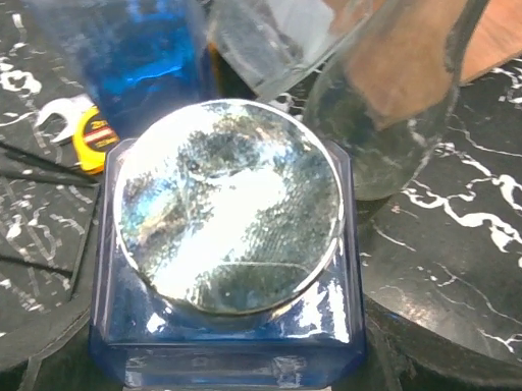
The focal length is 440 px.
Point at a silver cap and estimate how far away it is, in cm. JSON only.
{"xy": [228, 204], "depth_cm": 8.8}
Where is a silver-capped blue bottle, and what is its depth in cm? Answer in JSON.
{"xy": [228, 308], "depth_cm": 8.1}
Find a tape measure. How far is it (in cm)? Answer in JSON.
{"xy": [94, 140], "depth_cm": 39.0}
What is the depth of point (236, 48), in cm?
24.7
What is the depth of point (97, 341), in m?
0.096
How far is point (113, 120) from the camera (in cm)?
23.1
